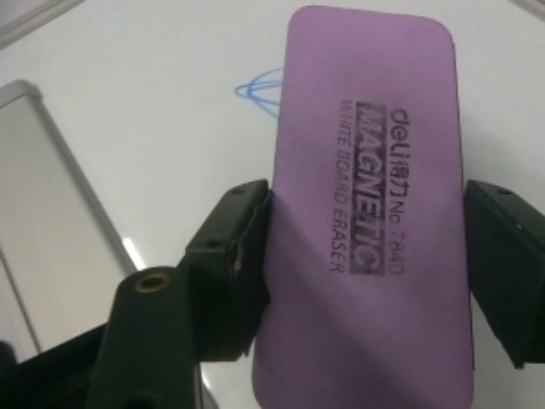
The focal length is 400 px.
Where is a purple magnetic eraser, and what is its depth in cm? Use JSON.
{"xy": [362, 346], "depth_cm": 8.3}
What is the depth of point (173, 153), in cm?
19.9
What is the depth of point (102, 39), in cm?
24.3
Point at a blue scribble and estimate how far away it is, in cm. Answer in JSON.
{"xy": [266, 84], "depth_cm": 21.0}
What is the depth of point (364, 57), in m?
0.107
